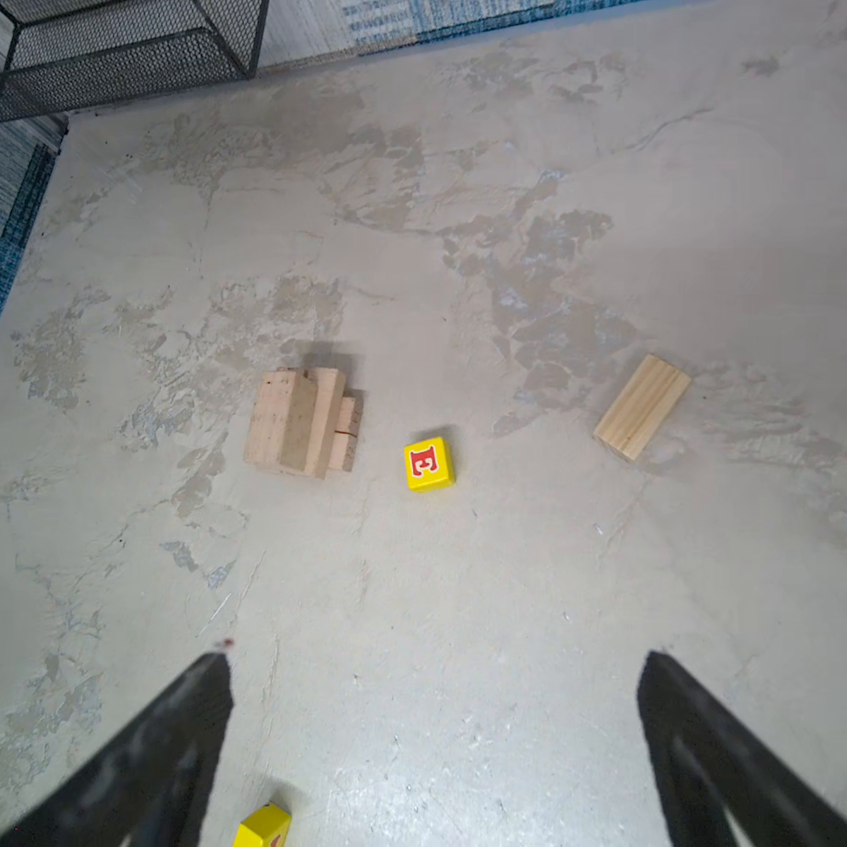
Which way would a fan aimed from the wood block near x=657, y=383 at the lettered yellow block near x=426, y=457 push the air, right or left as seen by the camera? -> Left
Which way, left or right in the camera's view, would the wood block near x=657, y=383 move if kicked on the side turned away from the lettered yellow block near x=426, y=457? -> Left
